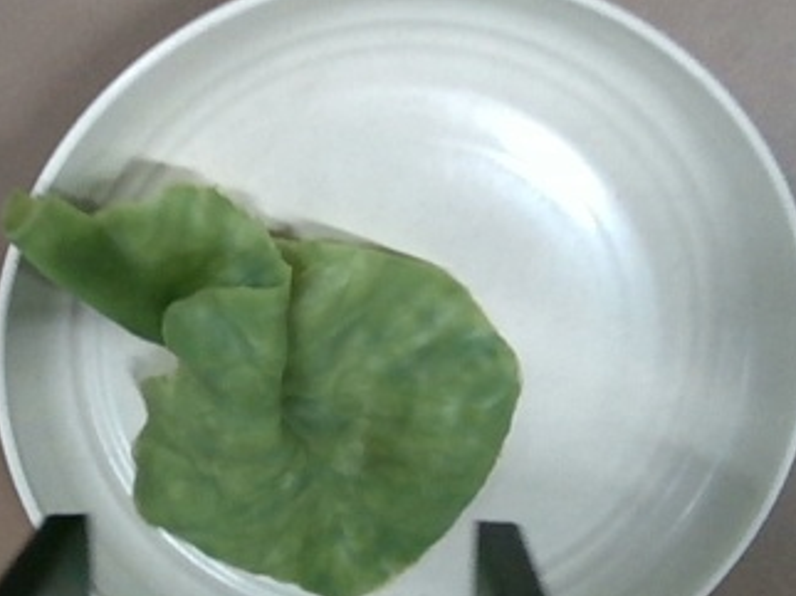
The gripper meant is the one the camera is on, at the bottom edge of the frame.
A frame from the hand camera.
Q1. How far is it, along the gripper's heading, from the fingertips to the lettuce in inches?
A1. 3.1

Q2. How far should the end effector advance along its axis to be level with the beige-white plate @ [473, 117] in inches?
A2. 3.0

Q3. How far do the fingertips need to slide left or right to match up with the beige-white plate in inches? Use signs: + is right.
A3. 1.7

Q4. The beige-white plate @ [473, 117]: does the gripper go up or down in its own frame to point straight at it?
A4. up

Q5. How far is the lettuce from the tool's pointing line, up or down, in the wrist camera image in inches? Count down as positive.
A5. -0.2

